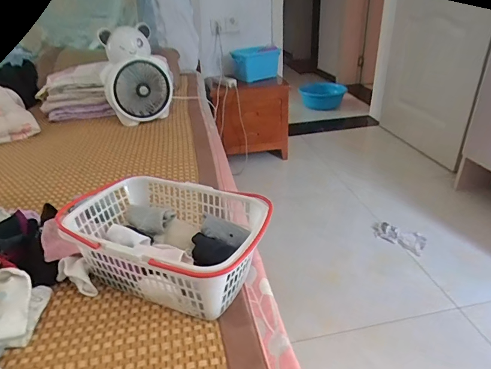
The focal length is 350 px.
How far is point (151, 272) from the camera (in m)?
0.478
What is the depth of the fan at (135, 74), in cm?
120.4
